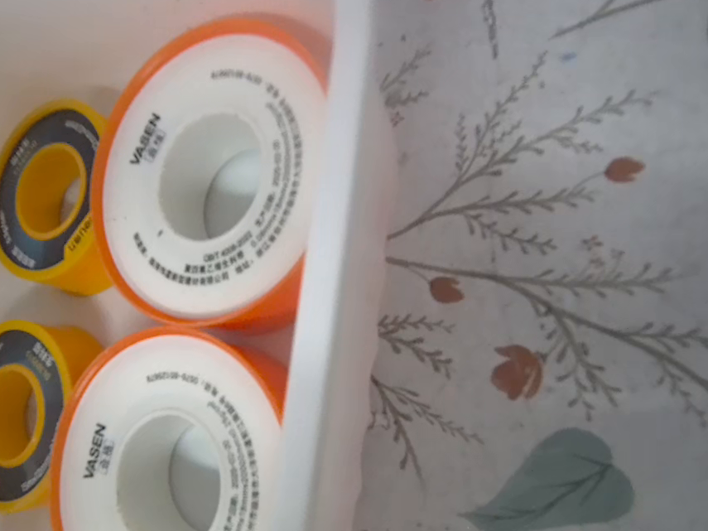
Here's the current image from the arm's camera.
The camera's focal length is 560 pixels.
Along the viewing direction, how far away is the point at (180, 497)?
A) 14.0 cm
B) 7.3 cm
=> A)
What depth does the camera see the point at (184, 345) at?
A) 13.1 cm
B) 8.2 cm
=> A)
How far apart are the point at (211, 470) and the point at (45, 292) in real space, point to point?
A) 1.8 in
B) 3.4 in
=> B)
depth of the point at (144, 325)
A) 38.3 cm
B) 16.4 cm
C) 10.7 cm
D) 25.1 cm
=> B)
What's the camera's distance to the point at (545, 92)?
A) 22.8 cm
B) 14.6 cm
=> B)
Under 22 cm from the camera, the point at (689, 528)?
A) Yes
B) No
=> A)
